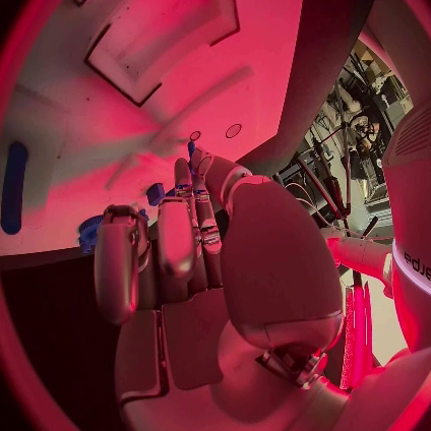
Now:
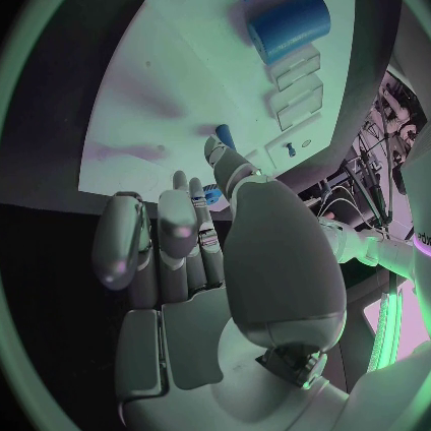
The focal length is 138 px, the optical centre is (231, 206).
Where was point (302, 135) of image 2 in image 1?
[219, 115]
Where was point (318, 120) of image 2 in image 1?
[250, 84]
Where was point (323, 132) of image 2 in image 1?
[264, 111]
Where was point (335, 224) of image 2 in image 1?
hidden
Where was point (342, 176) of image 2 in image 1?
[293, 168]
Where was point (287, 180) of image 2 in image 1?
hidden
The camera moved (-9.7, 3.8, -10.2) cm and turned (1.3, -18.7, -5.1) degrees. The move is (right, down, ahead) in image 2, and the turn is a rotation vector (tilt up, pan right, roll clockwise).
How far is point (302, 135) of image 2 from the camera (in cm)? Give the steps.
Same point in image 1: (219, 115)
Lens distortion: too large to triangulate
Depth ≈ 22.5 cm
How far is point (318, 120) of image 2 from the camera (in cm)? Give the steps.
Same point in image 1: (250, 84)
Lens distortion: too large to triangulate
Depth ≈ 20.3 cm
